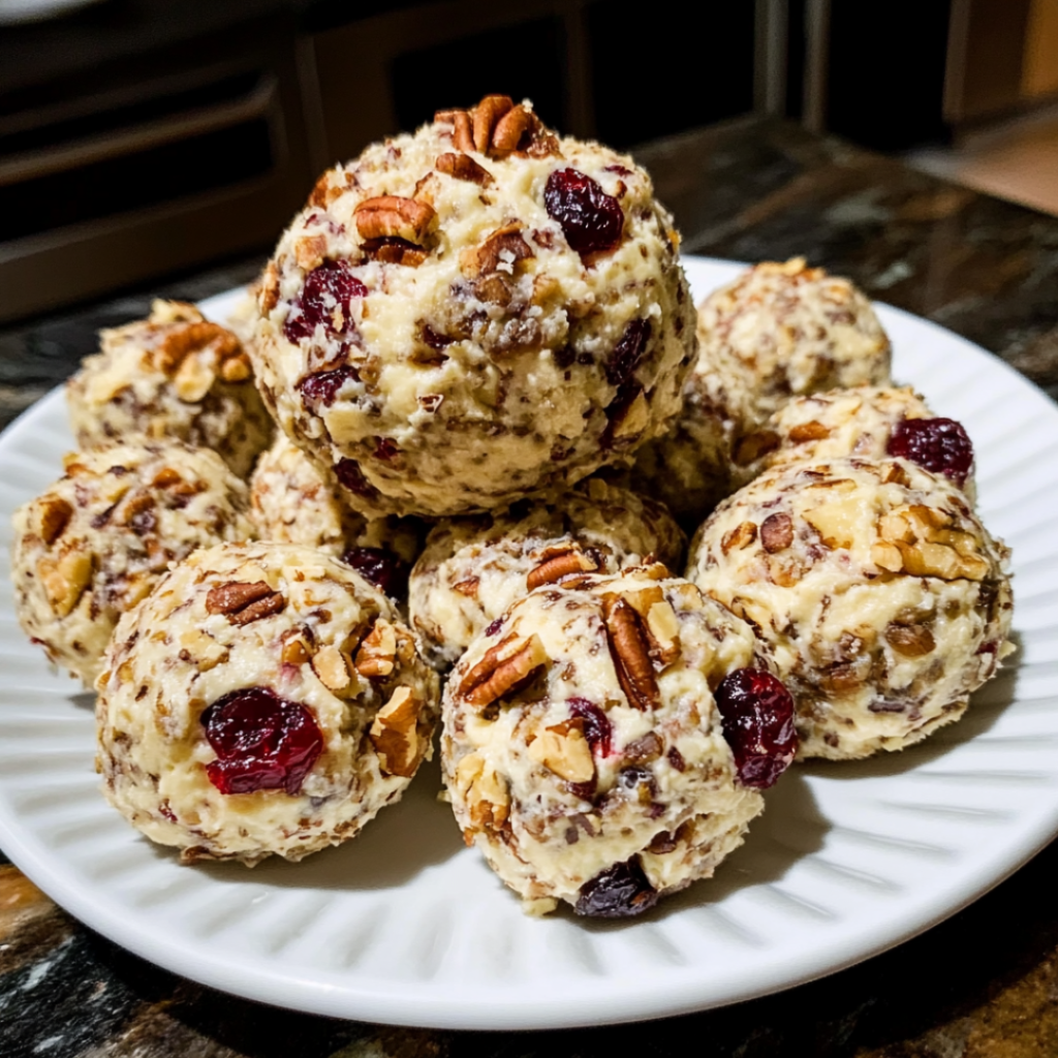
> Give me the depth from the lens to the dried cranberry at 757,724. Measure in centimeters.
25.3cm
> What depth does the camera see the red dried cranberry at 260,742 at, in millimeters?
256mm
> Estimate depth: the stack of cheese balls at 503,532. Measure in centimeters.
28.5cm
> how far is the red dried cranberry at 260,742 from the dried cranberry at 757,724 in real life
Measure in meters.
0.069m
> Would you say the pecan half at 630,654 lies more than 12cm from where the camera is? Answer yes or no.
yes
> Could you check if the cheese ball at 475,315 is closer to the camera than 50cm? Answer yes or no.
yes
